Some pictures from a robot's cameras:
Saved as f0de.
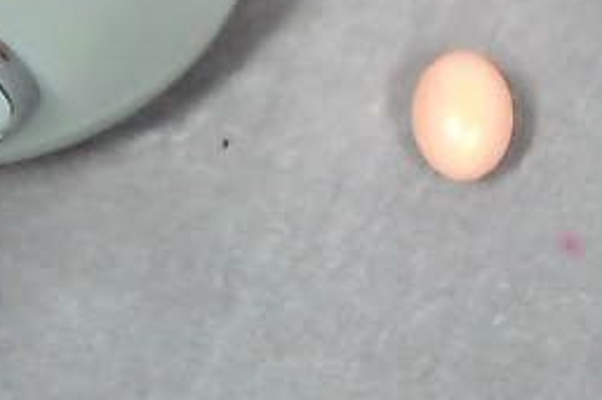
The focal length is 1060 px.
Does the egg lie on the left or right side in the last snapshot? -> right
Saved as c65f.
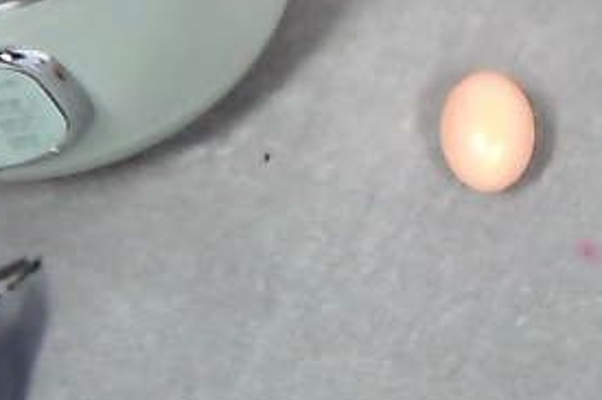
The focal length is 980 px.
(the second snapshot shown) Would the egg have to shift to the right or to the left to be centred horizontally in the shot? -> left
